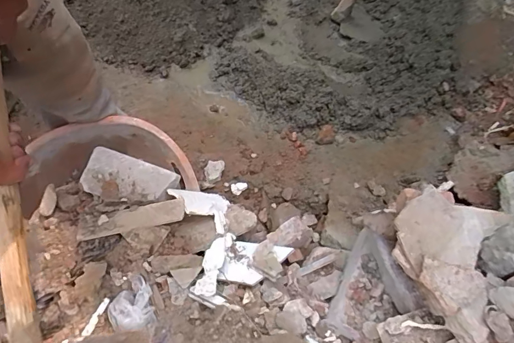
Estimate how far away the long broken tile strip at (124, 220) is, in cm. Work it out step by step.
Opposite edges: (78, 230), (184, 208)
Real size ≈ 22.0 cm
Size in pixels = √((184 - 78)² + (230 - 208)²) = 108 px
Focal length ≈ 390 px
Depth = focal length × real size / size in pixels = 390 × 22.0 / 108 = 79.4 cm
